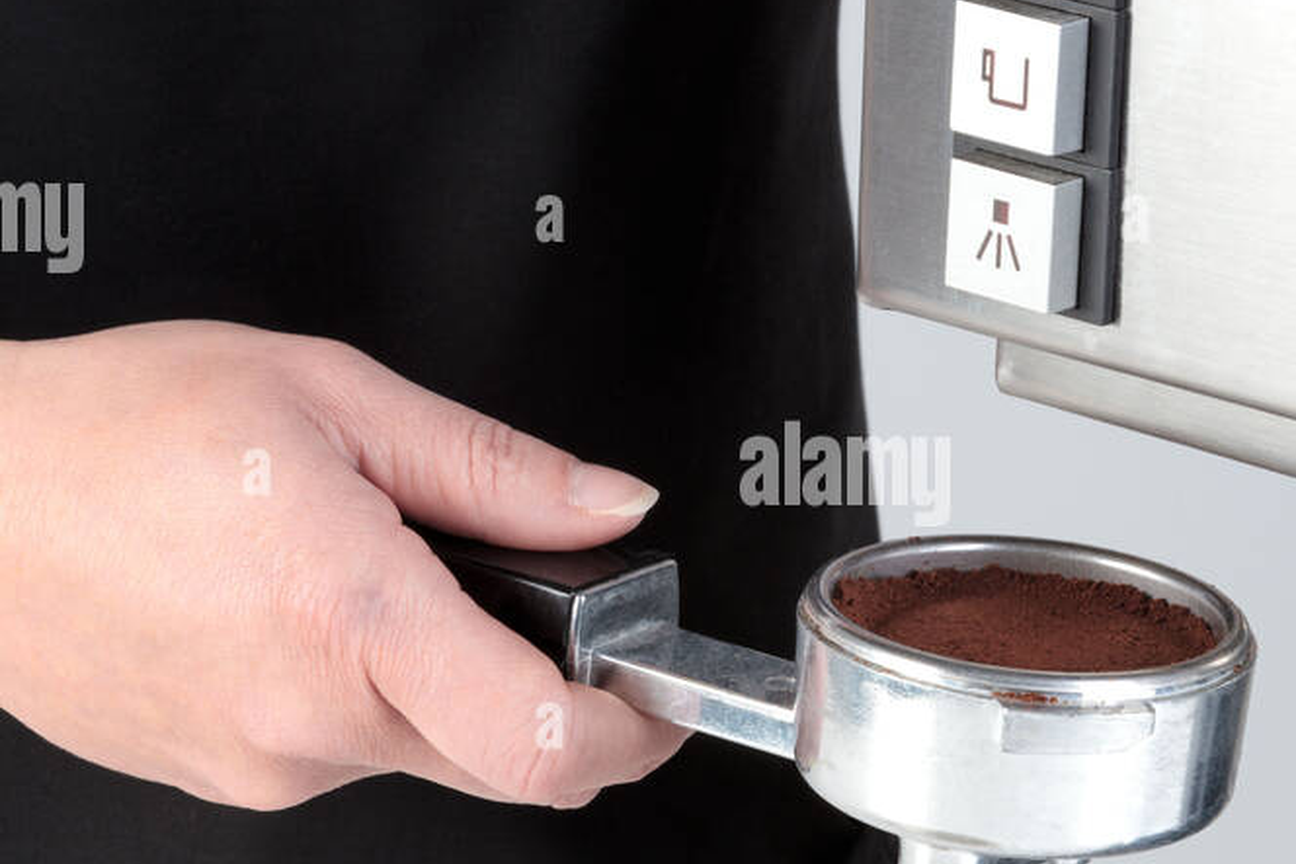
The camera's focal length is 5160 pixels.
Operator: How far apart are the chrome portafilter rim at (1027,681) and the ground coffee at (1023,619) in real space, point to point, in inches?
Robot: 2 inches.
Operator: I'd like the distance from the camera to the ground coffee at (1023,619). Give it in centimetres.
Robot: 76 centimetres.
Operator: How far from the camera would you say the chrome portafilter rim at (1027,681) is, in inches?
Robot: 28 inches.
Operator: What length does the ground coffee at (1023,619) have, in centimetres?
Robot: 6 centimetres.
